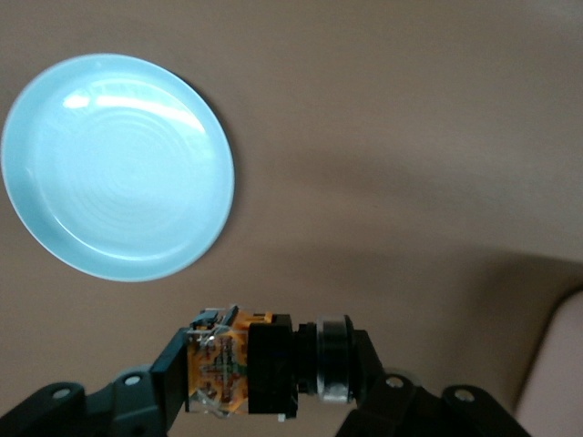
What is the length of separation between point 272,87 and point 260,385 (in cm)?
23.9

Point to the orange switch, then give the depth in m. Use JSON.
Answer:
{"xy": [241, 365], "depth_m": 0.136}

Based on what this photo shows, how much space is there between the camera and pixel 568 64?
1.002 ft

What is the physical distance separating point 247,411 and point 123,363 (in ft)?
0.89

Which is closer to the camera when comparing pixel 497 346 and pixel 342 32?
pixel 342 32

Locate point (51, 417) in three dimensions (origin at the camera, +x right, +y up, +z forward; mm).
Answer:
(-65, -52, 93)

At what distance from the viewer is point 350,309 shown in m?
0.35

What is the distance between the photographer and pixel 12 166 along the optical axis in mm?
284

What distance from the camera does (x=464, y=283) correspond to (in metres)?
0.35

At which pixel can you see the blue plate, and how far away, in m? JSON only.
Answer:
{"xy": [117, 168], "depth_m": 0.299}

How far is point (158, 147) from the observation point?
295mm

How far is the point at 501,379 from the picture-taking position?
379mm

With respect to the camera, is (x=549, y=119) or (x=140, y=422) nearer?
(x=140, y=422)

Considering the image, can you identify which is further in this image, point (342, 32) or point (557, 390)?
point (557, 390)

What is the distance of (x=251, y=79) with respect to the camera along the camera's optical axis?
11.56 inches

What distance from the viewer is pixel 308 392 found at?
13.9 cm

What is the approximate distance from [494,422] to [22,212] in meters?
0.35

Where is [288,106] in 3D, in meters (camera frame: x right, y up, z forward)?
(-0.005, 0.098, 0.300)

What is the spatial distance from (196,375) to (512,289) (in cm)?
33.8
